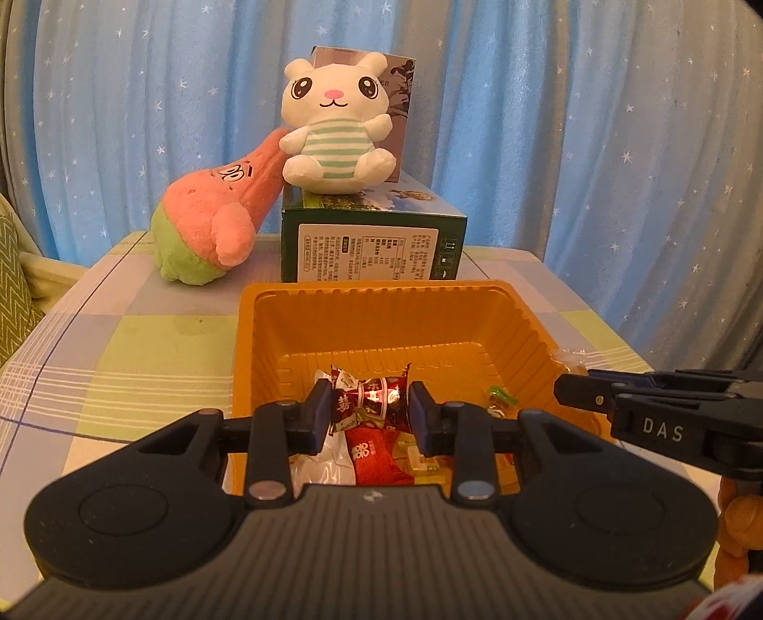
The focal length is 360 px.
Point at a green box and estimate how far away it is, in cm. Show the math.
Position in the image: (390, 231)
Opposite edges: (281, 228), (466, 225)
Size in pixels = √((466 - 281)² + (228 - 225)²) = 185 px
Physical size ≈ 20.1 cm
Depth = focal length · physical size / size in pixels = 360 · 20.1 / 185 = 39.1 cm
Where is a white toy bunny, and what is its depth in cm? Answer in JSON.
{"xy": [337, 106], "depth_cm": 33.4}
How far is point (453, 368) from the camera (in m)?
0.347
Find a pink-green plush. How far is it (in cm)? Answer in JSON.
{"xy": [208, 218], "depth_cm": 37.8}
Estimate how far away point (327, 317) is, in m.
0.328
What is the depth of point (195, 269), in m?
0.393
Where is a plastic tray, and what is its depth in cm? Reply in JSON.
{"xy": [465, 338], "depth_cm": 37.7}
